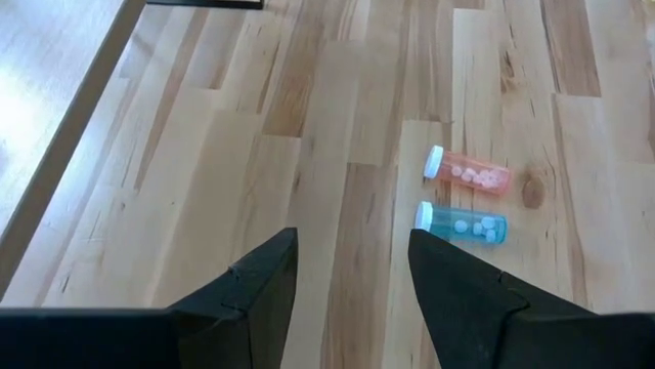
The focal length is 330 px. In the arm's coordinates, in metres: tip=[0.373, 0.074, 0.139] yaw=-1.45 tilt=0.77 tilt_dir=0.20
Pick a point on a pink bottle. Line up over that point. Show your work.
Pink bottle: at (473, 175)
Going straight down, the gripper lands at: (360, 295)
Gap right in the image ≈ 0.096 m
Gap up in the image ≈ 0.090 m
Image right, in the arm's axes = (cos(yaw), sin(yaw)) = (cos(-1.45), sin(-1.45)) = (0.121, -0.993)
Image up, in the arm's axes = (-sin(yaw), cos(yaw)) = (0.993, 0.121)
Move = gap right * image right + gap up * image up = 0.096 * (0.121, -0.993) + 0.090 * (0.993, 0.121) = (0.101, -0.084) m
Target = tip + move = (0.373, 0.074) + (0.101, -0.084) = (0.474, -0.010) m
Length of the move = sqrt(0.101^2 + (-0.084)^2) = 0.131 m
Lined up before the move (within 0.02 m)? 0.131 >= 0.02, so no
